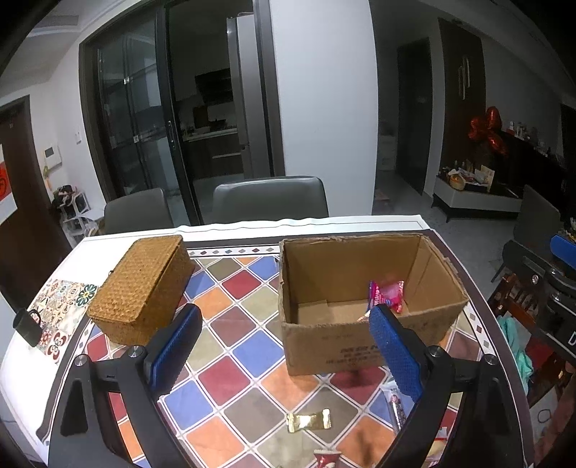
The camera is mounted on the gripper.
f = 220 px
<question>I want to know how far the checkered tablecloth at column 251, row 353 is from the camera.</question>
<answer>approximately 33.2 cm</answer>
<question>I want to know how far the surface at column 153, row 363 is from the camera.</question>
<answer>approximately 6.2 cm</answer>
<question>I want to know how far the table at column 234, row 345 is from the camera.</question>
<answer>approximately 34.5 cm</answer>
